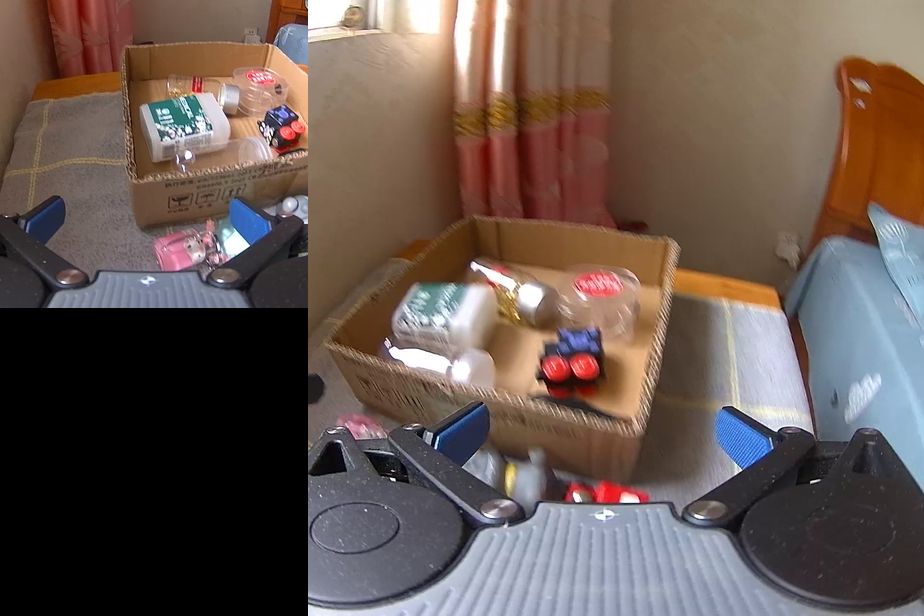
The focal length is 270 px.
Q: between the cardboard box at (250, 185) and the silver cap at (230, 99) which is further from camera
A: the silver cap
Q: What distance is the green label at (183, 125) from the camera at, in inches?
A: 10.3in
Q: I'd like to know the distance between the silver cap at (230, 99) and the pink jar at (179, 251). In inches, please.
A: 7.7in
Q: Which is closer to where the photo was taken from, the point at (222, 47) or the pink jar at (179, 251)?
A: the pink jar at (179, 251)
Q: Could you check which is nearer to the camera, the red lid at (260, 88) or the pink curtain at (87, 5)?
A: the red lid
Q: Is the point at (65, 255) more than 20in from where the picture was taken?
A: nope
